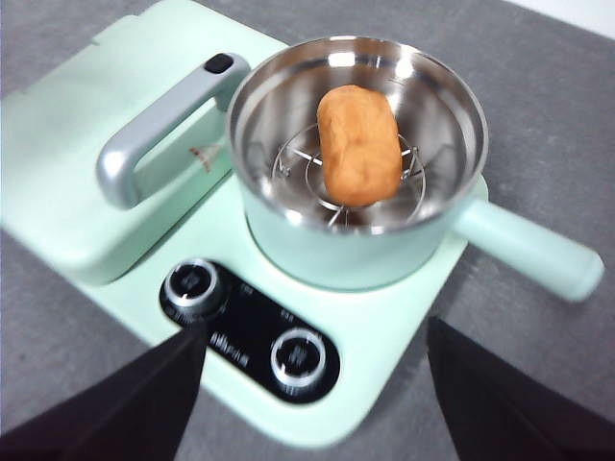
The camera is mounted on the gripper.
Confirm or deny: the potato is wider than 2 centimeters. (Y/N) Y
